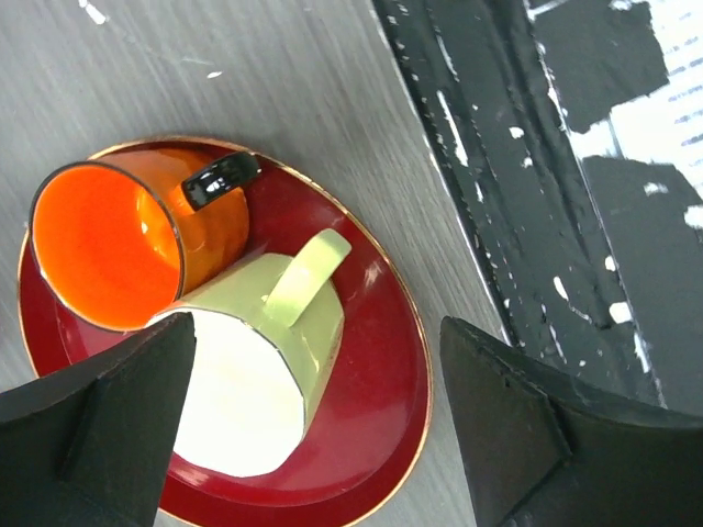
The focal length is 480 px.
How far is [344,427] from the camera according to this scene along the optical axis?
331 mm

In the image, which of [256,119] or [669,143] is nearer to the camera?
[669,143]

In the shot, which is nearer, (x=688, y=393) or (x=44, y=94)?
(x=688, y=393)

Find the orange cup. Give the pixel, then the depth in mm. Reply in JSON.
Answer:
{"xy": [122, 236], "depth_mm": 280}

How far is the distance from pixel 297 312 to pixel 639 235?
182 mm

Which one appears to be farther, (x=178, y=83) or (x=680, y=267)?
(x=178, y=83)

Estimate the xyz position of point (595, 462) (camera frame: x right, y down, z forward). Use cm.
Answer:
(3.3, 2.7, 6.6)

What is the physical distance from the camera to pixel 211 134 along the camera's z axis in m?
0.285

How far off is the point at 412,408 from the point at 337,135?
7.06 inches

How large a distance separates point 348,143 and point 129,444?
0.208m

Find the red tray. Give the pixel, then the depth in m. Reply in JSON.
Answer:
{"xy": [380, 362], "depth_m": 0.307}

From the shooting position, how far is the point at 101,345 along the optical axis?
0.357 m

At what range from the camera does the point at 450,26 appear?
9.40 inches

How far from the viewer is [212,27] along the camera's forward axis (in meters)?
0.264

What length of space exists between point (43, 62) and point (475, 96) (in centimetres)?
26.9

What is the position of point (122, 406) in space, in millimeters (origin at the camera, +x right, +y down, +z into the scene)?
(-46, 29, 93)

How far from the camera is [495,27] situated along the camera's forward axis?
9.23 inches

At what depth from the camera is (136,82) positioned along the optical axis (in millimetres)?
284

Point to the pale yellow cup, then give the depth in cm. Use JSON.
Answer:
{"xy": [265, 362], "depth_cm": 18.6}

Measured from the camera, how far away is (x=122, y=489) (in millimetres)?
93
